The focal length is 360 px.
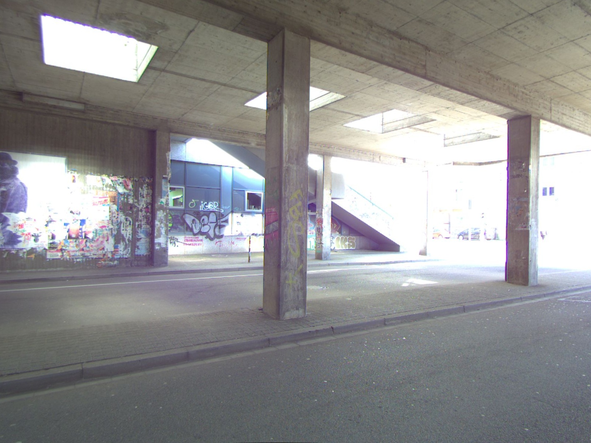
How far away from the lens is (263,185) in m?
5.50

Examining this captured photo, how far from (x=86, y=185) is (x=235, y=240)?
7.77 metres

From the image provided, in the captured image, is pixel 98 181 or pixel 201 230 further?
pixel 201 230

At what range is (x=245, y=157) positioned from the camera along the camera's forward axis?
15667 millimetres

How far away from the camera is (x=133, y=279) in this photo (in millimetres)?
9289

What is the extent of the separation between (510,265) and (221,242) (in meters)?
11.9

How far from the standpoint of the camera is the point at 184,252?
15991 mm

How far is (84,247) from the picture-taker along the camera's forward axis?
1105 cm

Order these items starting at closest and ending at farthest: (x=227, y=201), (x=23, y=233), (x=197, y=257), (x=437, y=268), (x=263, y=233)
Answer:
(x=263, y=233)
(x=23, y=233)
(x=437, y=268)
(x=197, y=257)
(x=227, y=201)

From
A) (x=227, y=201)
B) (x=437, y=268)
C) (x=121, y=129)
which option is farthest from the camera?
(x=227, y=201)

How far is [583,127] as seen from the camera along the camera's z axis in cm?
1104

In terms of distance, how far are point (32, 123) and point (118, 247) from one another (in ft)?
13.9

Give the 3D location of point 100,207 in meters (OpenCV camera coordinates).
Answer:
(-6.19, -0.42, 11.28)

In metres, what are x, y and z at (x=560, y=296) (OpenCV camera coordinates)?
(5.66, 1.54, 8.02)

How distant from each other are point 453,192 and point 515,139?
4829 cm

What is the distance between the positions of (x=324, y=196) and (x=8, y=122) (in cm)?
1134

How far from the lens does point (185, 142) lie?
53.1 feet

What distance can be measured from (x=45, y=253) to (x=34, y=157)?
2716mm

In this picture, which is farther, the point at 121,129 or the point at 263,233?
the point at 121,129

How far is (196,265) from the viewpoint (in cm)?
1233

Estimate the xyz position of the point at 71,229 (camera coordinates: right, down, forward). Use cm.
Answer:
(-686, 22, 1082)

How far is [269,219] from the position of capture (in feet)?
17.7
